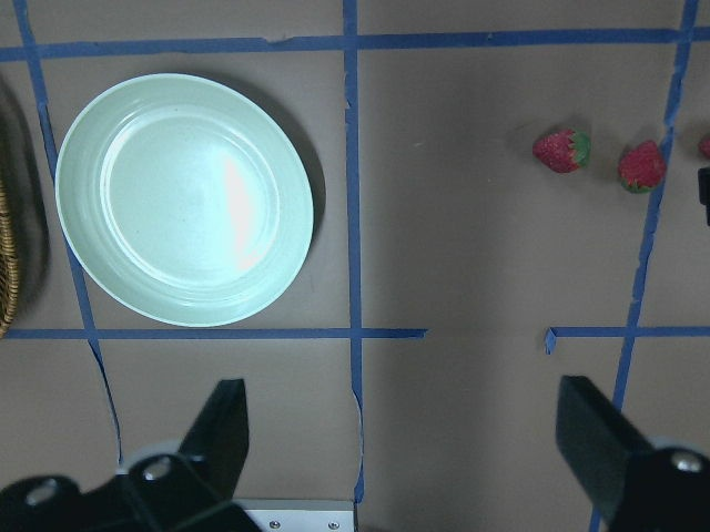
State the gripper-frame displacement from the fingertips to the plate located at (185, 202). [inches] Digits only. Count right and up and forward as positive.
[-6.3, 1.3, 10.4]
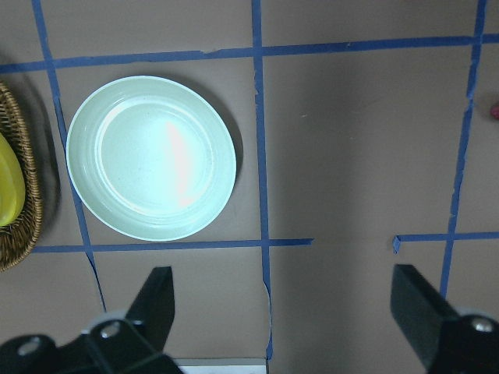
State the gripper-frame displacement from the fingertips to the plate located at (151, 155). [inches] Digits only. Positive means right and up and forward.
[-5.7, 0.6, 11.3]
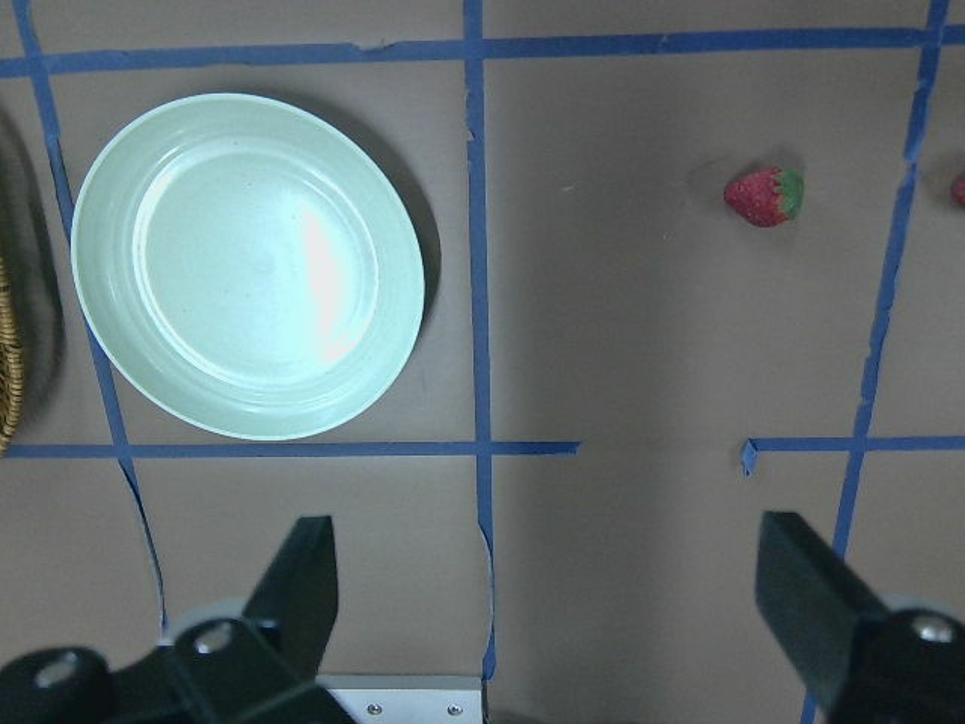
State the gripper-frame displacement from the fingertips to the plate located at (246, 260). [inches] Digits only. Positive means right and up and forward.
[-6.4, 1.7, 10.3]
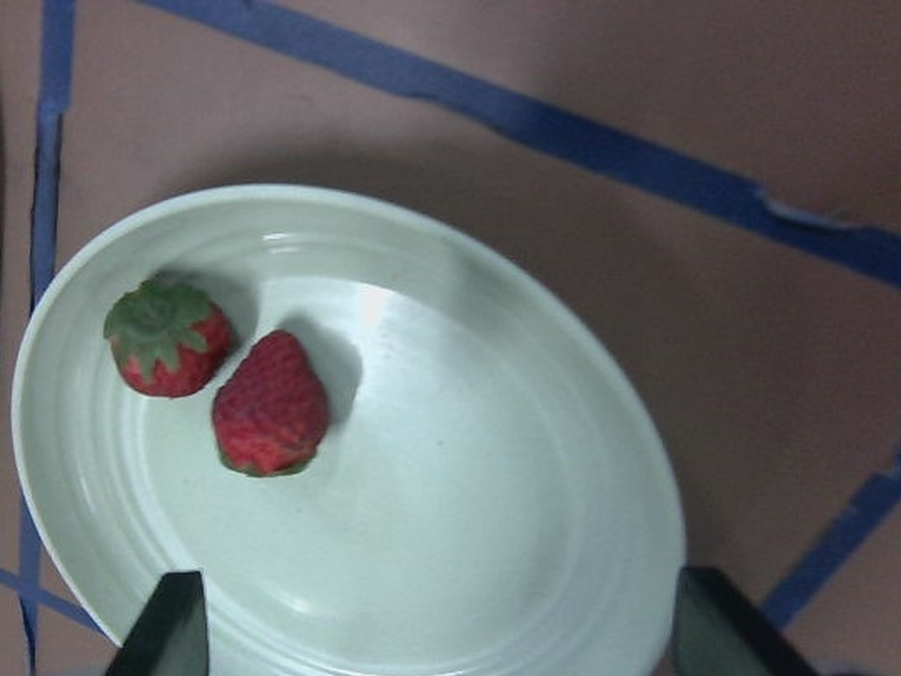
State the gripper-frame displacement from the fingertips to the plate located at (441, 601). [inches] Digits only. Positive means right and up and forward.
[0.2, -1.7, 3.1]
